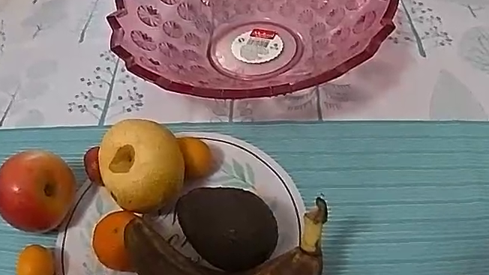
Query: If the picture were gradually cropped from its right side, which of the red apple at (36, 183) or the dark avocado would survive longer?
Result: the red apple
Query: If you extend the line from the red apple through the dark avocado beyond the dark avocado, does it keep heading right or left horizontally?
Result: right
